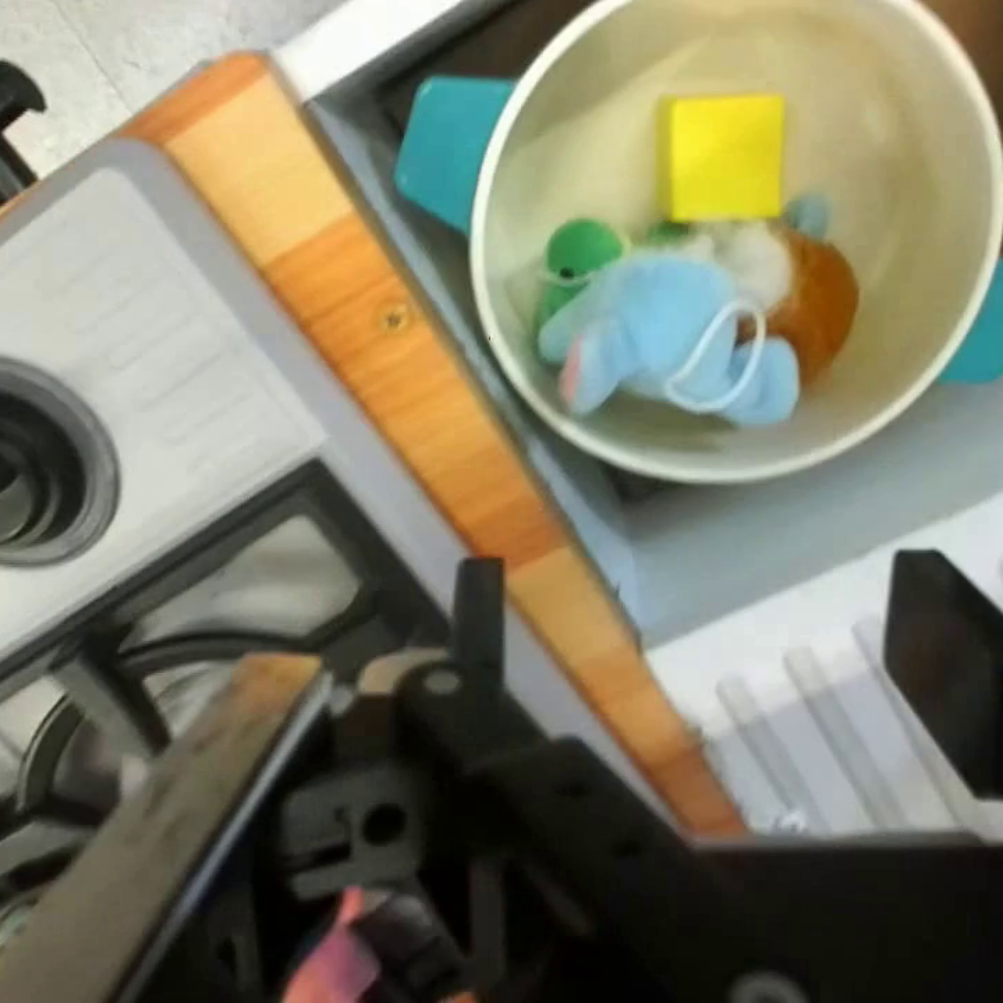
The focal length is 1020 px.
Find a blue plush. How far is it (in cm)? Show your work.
Position in the image: (620, 339)
Opposite edges: (544, 326), (789, 344)
Span in the image = √((789 − 544)² + (344 − 326)²) = 246 px
Real span ≈ 6.0 cm
Depth = focal length × real span ÷ span in the image = 1020 × 6.0 ÷ 246 = 24.9 cm
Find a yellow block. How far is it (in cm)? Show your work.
Position in the image: (719, 130)
Opposite edges: (721, 96), (724, 218)
Span in the image = √((724 − 721)² + (218 − 96)²) = 122 px
Real span ≈ 2.9 cm
Depth = focal length × real span ÷ span in the image = 1020 × 2.9 ÷ 122 = 24.2 cm
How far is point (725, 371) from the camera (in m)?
0.239
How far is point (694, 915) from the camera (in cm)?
8.1
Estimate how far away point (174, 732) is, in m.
0.232
